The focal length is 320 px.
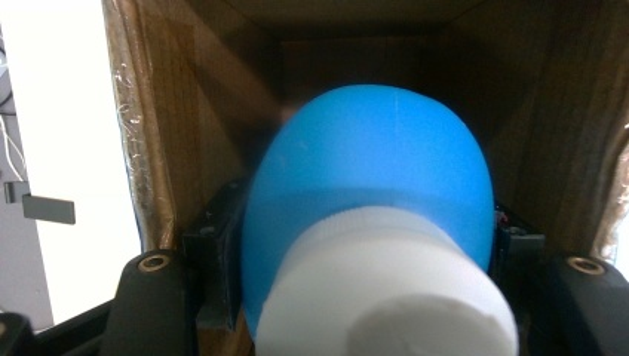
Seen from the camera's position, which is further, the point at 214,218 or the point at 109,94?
the point at 109,94

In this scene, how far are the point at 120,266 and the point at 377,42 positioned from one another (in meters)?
0.28

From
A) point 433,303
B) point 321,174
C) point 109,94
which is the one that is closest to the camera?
point 433,303

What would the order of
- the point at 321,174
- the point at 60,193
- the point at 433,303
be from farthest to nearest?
the point at 60,193 → the point at 321,174 → the point at 433,303

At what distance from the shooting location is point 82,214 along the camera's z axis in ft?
0.91

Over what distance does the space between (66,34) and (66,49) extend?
0.034 feet

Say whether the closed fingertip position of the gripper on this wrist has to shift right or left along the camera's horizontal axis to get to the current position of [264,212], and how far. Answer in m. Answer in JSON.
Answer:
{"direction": "left", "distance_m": 0.021}

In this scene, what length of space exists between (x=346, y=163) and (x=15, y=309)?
1.357 ft

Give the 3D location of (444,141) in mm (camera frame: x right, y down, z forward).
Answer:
(30, -9, 74)

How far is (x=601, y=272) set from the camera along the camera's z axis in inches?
2.47

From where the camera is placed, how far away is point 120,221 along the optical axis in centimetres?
27.3

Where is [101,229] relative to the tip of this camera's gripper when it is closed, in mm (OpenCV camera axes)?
(-195, 37, 164)

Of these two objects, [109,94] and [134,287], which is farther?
[109,94]

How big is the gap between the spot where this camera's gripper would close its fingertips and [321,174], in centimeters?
4.4

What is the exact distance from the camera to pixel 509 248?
0.239 ft

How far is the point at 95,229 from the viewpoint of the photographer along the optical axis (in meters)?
0.28

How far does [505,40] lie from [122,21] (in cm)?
11.8

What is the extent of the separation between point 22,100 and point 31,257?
148 millimetres

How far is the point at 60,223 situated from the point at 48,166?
0.05m

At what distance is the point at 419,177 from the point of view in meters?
0.07

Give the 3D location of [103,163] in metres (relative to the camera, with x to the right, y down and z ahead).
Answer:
(-0.173, -0.012, 0.261)

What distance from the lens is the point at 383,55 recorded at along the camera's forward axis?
211 millimetres

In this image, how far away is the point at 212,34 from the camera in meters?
0.10

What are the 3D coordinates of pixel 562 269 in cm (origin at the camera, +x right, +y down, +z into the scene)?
(5.0, 1.8, 6.4)

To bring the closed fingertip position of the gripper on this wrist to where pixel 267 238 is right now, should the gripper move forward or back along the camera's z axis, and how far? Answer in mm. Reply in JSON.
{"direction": "back", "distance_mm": 38}

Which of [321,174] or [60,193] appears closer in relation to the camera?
[321,174]

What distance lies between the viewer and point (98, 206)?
27.2 cm
